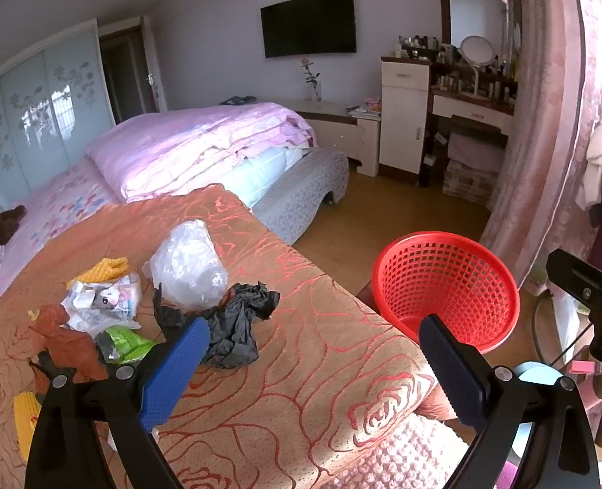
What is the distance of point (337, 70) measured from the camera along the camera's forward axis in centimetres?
175.4

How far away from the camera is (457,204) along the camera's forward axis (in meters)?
1.380

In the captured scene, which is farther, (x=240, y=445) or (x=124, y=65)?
(x=124, y=65)

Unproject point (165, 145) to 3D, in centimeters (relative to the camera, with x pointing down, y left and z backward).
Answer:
(-34.3, 47.4, -79.8)

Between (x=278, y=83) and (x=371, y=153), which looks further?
(x=278, y=83)

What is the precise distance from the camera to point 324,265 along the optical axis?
1.125 meters

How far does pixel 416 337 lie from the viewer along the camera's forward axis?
0.251 m

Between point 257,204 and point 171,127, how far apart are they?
1.846ft

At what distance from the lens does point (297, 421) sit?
15.9 centimetres

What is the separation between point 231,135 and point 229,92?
2250 millimetres

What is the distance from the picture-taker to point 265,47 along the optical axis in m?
1.935

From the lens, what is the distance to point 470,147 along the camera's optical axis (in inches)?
49.58

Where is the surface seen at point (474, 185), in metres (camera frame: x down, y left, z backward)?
(-0.354, -1.035, -1.325)

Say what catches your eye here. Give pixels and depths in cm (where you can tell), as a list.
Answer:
- orange rose-patterned cloth (295, 373): 19.0 cm
- dressing table (468, 105): 104.9 cm
- clear plastic bag (189, 260)
- brown scrap (66, 342)
- green packet (129, 342): 17.2 cm
- crumpled black bag (230, 325): 17.8 cm

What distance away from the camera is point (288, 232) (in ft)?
3.765

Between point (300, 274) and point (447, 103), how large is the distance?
139.2 centimetres

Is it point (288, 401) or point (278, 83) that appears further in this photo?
point (278, 83)

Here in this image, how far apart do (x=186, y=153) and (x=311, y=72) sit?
1.484 metres
